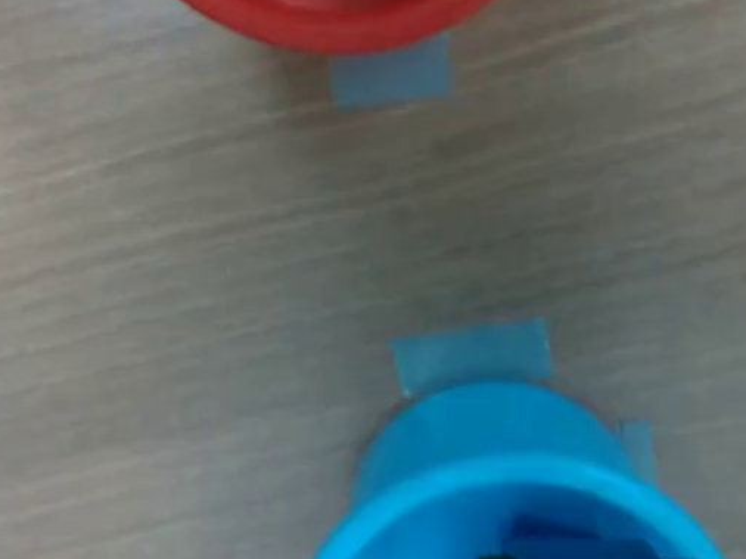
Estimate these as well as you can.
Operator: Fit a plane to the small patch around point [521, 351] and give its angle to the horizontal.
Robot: approx. 1°
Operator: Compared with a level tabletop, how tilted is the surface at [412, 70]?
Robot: approx. 1°
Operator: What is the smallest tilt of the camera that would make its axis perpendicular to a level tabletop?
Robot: approx. 13°
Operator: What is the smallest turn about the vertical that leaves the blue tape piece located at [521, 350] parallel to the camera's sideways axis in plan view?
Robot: approx. 8°
